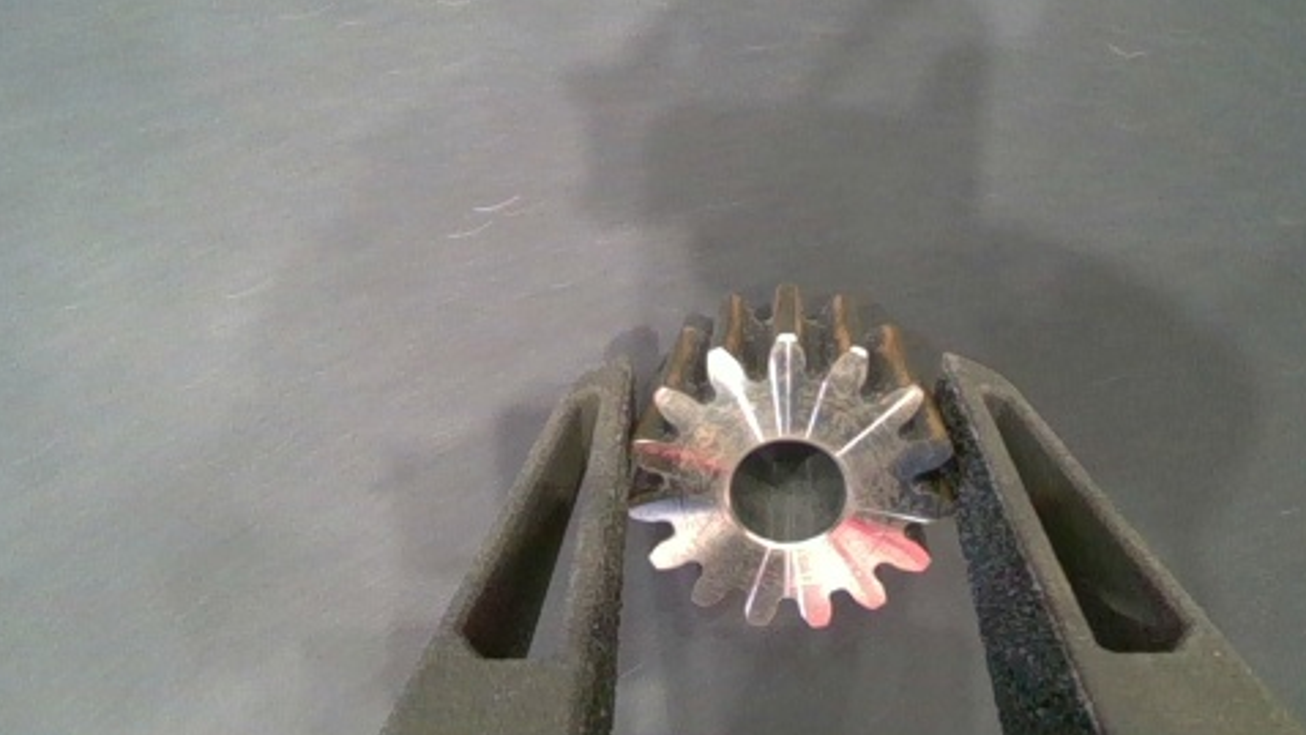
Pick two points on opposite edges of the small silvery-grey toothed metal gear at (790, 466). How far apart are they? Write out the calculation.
Actual size ~ 4.6 cm
Edge pixels: (750, 622), (834, 302)
Size in the image = sqrt((834 - 750)**2 + (622 - 302)**2) = 331 px
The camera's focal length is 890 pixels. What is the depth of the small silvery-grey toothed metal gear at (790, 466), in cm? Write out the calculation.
Depth = focal length * actual size / size in the image = 890 * 4.6 / 331 = 12.4 cm
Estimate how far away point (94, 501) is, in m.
0.167
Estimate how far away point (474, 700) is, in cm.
7.1
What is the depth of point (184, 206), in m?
0.145
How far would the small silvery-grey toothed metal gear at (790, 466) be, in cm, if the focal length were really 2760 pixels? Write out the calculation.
Depth = focal length * actual size / size in the image = 2760 * 4.6 / 331 = 38.4 cm
